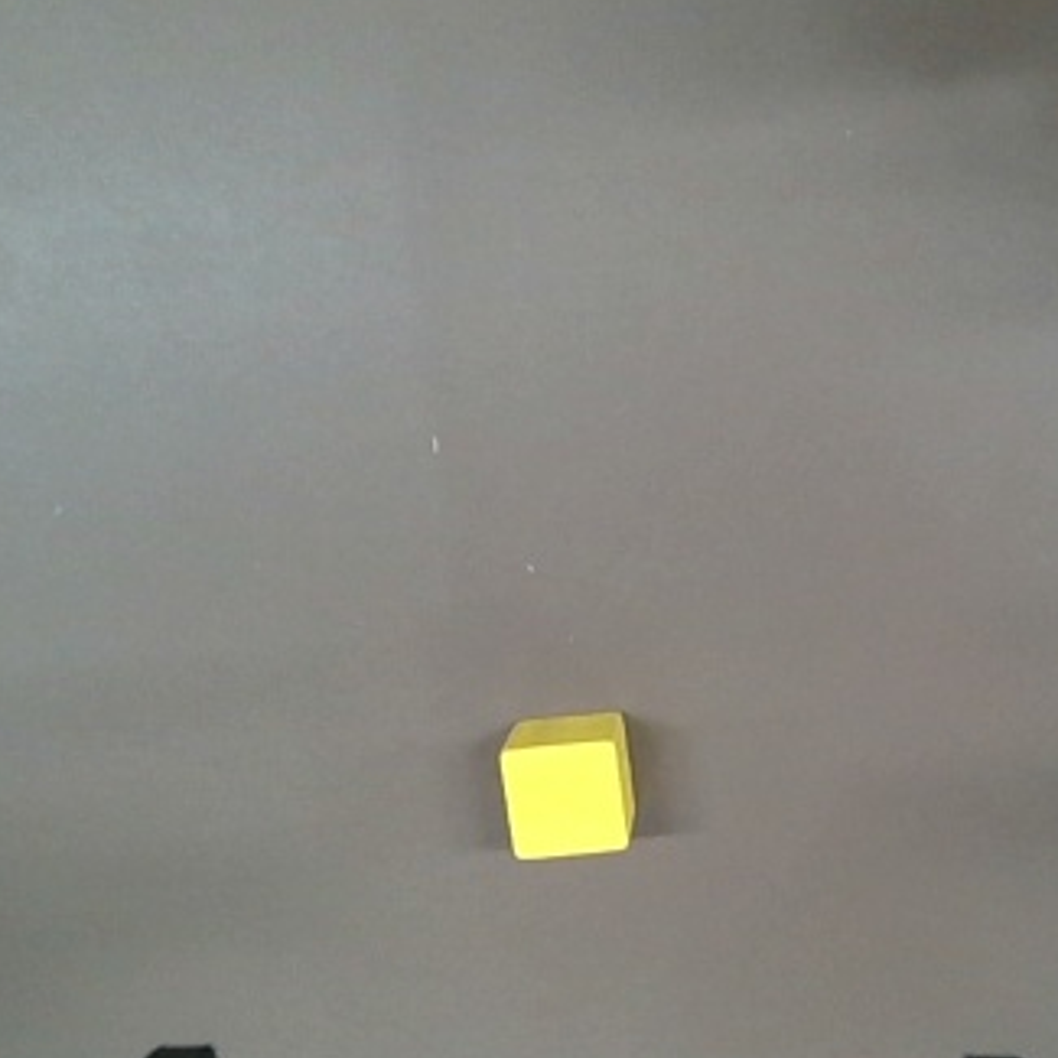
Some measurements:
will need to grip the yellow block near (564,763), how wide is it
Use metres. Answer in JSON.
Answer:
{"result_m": 0.052}
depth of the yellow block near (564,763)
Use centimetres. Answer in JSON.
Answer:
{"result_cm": 52.7}
